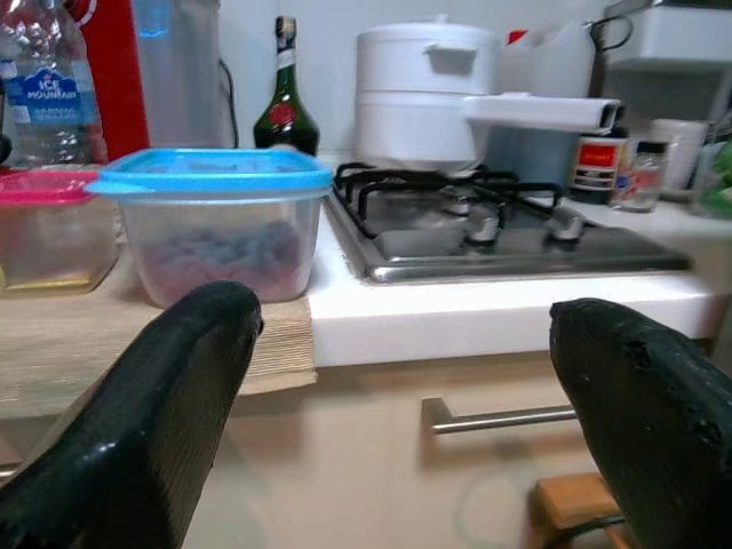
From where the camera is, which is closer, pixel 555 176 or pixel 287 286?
pixel 287 286

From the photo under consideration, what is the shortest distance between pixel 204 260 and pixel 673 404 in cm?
24.2

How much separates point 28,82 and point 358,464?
1.281 ft

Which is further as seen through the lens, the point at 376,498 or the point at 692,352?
the point at 376,498

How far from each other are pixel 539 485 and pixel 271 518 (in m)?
0.21

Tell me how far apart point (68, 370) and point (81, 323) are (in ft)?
0.08

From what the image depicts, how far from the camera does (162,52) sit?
20.71 inches

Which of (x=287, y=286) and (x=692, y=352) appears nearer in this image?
(x=692, y=352)

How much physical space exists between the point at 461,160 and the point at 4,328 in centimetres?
50.0

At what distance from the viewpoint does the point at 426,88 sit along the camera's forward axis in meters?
0.56

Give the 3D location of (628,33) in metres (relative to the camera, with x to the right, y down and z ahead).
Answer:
(0.416, -0.369, 0.722)

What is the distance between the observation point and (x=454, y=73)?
1.803 ft

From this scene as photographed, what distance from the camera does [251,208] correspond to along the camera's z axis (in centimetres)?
25.4

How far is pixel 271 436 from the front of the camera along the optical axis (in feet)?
1.00

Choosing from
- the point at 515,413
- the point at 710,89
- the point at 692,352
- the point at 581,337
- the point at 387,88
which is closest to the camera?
the point at 692,352

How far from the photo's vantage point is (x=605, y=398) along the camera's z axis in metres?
0.08

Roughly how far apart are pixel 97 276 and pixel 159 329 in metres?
0.27

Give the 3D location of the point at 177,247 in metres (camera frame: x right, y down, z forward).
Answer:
(-0.105, -0.011, 0.258)

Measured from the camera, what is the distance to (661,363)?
6.8 cm

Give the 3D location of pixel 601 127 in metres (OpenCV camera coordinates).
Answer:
(0.242, -0.144, 0.469)

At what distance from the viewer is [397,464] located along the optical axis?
0.34 meters

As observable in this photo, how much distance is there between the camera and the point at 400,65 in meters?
0.55

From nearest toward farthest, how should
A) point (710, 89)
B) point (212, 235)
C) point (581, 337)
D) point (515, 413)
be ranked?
point (581, 337), point (212, 235), point (515, 413), point (710, 89)
